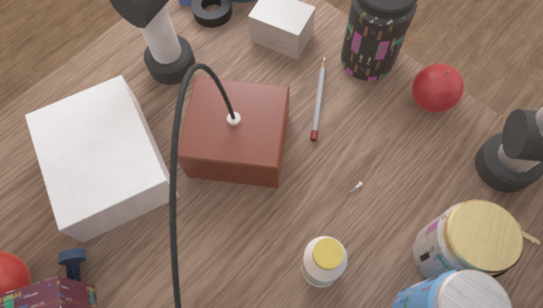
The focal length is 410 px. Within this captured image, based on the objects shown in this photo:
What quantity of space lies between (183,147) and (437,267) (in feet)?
1.018

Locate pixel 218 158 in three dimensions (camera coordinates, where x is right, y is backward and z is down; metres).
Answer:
(-0.061, -0.474, 0.005)

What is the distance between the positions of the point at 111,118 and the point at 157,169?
0.095 meters

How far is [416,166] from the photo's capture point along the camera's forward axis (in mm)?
538

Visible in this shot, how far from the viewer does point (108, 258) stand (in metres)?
0.501

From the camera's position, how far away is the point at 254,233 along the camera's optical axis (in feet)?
1.667

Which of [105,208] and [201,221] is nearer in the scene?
[105,208]

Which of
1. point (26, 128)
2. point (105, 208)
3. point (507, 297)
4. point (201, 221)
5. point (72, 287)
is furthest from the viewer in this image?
point (26, 128)

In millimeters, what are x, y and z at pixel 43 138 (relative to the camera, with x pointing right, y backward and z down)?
(-279, -500, -19)

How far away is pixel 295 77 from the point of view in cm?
59.9

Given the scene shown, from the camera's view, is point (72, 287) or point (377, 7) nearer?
point (72, 287)

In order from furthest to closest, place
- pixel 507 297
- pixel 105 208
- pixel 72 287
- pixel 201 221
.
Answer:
1. pixel 201 221
2. pixel 105 208
3. pixel 72 287
4. pixel 507 297

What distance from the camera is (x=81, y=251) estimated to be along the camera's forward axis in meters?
0.484

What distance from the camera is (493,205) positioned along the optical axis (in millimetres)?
400

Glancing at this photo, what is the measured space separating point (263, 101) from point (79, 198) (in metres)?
0.242

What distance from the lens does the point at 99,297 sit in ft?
1.585

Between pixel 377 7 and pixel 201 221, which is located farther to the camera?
pixel 201 221

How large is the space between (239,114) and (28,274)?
0.305 metres

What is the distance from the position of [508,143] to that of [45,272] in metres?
0.567

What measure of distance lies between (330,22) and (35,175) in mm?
480

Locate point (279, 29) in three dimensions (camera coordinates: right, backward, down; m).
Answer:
(0.011, -0.571, -0.174)

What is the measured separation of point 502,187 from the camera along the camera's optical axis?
0.505 meters

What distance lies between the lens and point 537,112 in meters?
0.433
